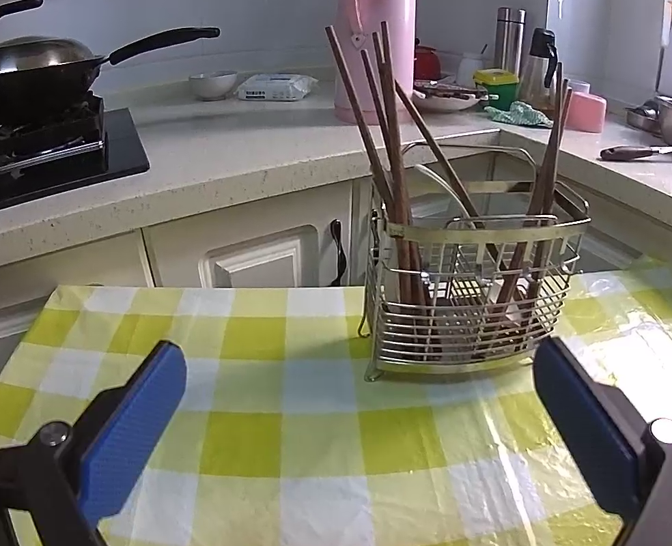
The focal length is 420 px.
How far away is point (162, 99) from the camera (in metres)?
0.892

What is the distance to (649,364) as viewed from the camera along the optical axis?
1.076ft

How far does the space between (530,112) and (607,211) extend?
255 millimetres

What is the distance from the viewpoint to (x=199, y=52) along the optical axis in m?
0.894

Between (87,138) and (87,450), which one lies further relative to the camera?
(87,138)

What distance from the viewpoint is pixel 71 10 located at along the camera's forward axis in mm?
677

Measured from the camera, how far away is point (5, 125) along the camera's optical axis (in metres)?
0.480

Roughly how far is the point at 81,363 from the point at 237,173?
0.894ft

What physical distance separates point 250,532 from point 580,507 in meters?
0.221

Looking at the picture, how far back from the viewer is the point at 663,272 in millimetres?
460

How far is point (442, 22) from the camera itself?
3.161 feet

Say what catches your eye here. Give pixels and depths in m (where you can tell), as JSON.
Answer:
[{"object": "kitchen counter", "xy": [239, 160], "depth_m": 0.510}, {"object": "yellow-green checked tablecloth", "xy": [334, 467], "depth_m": 0.274}, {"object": "pink thermos", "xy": [375, 16]}, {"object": "metal wire utensil holder", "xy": [471, 296]}, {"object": "wok", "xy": [27, 78], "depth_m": 0.429}]

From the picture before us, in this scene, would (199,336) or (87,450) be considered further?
(199,336)

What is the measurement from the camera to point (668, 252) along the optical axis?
0.473 metres

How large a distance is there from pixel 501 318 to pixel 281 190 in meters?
0.307

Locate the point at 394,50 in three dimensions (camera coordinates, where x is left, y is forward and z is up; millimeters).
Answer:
(-90, 594, 349)

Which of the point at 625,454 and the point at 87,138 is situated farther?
the point at 87,138

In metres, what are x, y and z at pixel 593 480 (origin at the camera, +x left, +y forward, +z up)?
(-0.057, 0.074, -0.050)
